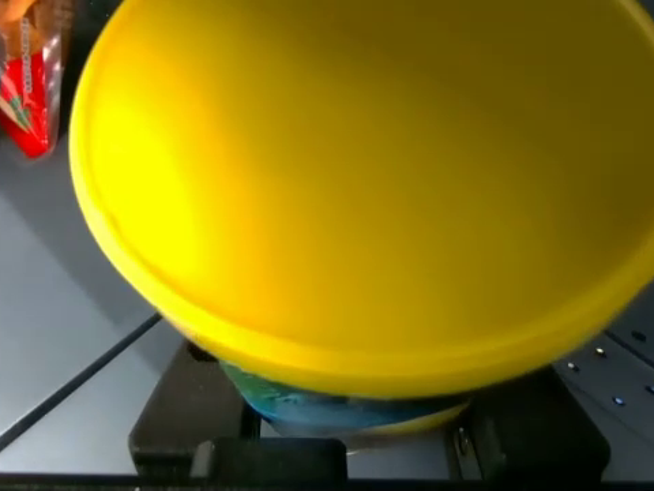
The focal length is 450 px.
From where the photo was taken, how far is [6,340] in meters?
0.240

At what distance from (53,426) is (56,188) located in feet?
0.529

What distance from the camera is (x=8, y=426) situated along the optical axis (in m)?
0.218

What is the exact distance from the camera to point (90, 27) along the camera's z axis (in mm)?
351

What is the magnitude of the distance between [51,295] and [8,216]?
7.3cm

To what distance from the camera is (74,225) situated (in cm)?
28.4

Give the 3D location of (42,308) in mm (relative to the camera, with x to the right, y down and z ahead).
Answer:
(-168, 37, 252)

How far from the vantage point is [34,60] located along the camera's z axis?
0.911 ft

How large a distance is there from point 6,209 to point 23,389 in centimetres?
12.8

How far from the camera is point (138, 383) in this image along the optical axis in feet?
0.768

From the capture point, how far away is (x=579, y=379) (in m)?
0.243

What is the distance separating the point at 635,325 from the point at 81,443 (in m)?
0.267

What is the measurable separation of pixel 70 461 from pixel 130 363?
53 mm

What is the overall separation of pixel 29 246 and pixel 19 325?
5.5 centimetres

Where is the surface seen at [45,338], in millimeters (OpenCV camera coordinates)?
(-160, 53, 243)

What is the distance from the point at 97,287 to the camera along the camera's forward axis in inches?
10.34

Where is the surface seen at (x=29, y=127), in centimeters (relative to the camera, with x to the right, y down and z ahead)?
(-20.8, -8.2, 29.7)

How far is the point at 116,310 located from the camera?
25.6cm
